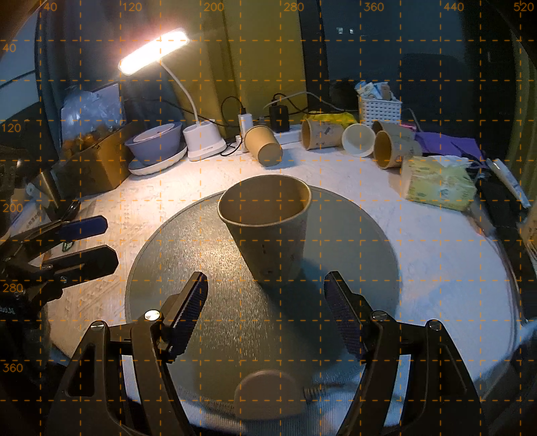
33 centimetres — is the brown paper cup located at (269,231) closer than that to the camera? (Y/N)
Y
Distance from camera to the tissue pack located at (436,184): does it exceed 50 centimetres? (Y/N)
N
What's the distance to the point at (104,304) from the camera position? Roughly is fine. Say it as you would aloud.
eighteen centimetres
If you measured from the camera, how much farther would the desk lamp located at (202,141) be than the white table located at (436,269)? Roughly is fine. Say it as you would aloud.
thirty-three centimetres
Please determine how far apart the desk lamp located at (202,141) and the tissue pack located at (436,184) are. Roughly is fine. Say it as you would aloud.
fifty-two centimetres
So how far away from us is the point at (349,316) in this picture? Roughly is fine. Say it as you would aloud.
eight centimetres
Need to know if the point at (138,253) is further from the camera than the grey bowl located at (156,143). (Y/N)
N
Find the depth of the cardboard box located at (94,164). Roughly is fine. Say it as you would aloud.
thirty-seven centimetres
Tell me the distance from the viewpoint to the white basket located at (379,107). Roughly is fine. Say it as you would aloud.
thirty-seven centimetres
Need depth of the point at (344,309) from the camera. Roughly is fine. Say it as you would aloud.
nine centimetres
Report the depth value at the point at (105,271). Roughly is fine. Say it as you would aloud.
nine centimetres
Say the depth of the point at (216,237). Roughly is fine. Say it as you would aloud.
twenty-six centimetres
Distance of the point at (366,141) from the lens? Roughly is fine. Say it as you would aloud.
thirty-seven centimetres
